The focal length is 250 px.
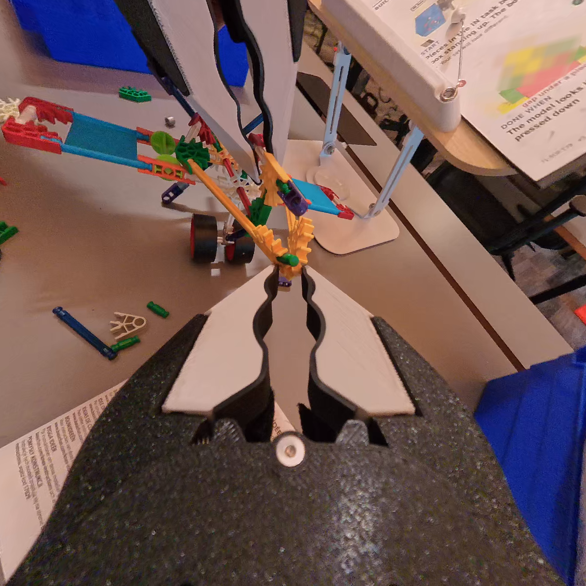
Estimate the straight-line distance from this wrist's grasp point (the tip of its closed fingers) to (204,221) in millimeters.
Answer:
116

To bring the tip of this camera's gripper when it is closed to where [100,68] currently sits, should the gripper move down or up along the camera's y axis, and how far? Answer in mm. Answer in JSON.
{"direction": "up", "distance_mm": 284}

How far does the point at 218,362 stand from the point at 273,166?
0.419ft

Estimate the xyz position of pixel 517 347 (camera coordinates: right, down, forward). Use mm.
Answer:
(330, 80, 361)

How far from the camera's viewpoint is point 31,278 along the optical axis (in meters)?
0.186

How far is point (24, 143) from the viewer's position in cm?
13.7

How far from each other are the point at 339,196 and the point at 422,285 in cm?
17.7

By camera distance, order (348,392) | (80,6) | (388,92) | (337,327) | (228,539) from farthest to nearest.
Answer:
(80,6)
(388,92)
(337,327)
(348,392)
(228,539)

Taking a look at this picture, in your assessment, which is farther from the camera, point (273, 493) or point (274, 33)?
point (274, 33)

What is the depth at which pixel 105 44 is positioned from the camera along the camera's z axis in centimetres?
30.9

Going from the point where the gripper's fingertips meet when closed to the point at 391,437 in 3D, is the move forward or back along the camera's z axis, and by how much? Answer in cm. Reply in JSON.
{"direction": "back", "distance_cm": 9.5}

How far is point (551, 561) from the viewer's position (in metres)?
0.126

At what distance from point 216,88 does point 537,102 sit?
0.226 metres

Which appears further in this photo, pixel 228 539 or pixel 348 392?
pixel 348 392

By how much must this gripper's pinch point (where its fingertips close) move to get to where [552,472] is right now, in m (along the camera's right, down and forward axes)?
(0.169, 0.132, 0.008)

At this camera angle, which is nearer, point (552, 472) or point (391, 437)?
point (391, 437)

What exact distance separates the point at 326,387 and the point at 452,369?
11.72 inches

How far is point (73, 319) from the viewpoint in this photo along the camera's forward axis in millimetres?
178

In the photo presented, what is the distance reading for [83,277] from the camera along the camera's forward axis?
7.83 inches

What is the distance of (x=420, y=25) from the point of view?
222 millimetres

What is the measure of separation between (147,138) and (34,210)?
0.415 feet

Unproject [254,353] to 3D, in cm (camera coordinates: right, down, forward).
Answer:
(-1.2, 1.9, 7.8)

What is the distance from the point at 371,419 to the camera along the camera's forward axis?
0.062 metres

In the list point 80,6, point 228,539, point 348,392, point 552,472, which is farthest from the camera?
point 80,6

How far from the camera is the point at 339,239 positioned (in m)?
0.331

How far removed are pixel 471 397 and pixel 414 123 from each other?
297 mm

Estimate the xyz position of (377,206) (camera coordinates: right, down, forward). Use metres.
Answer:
(0.118, -0.121, 0.342)
